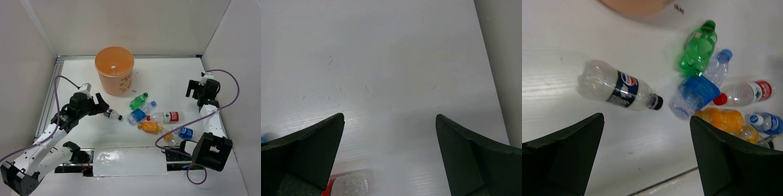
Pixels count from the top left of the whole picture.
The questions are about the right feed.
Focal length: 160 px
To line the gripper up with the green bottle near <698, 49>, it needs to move ten centimetres to the right.
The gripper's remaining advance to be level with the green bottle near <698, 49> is twenty centimetres.
